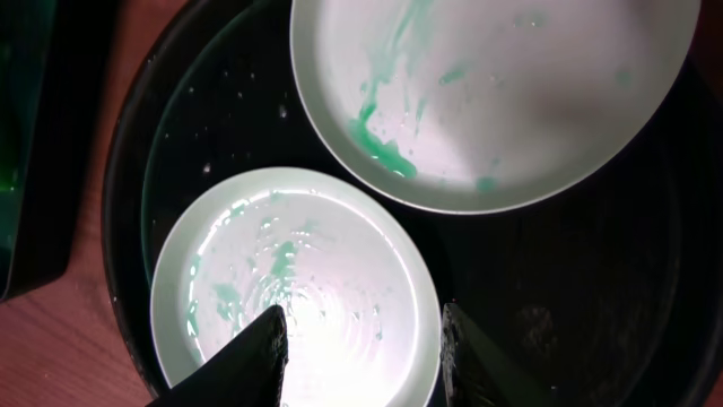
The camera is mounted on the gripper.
(1) If I pad the canvas so the black tray at (588, 295) ends up centred, which side needs no padding, right or left?
Solution: left
(2) If someone blew on the black tray at (588, 295) from the side facing away from the middle of the photo, which way would it drift in the image, left or right?
Solution: left
